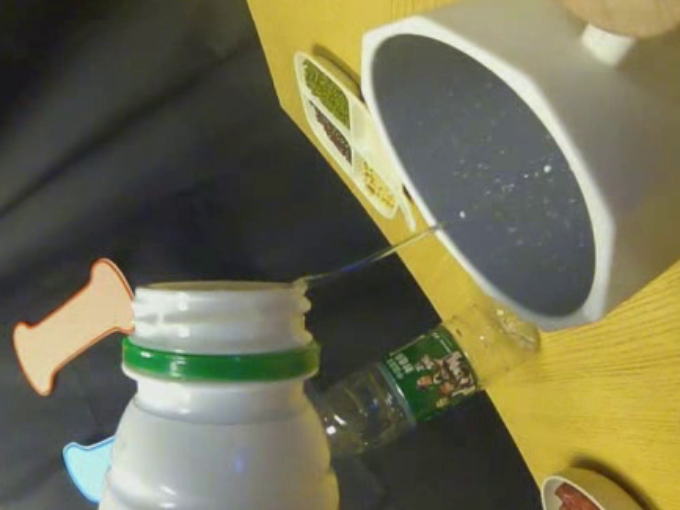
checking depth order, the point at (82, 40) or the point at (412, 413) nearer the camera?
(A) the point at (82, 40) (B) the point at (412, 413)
B
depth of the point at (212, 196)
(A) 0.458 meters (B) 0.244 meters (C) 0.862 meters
C
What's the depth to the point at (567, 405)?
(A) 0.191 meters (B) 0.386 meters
B
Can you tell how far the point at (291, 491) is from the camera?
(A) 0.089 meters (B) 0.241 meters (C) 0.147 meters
A
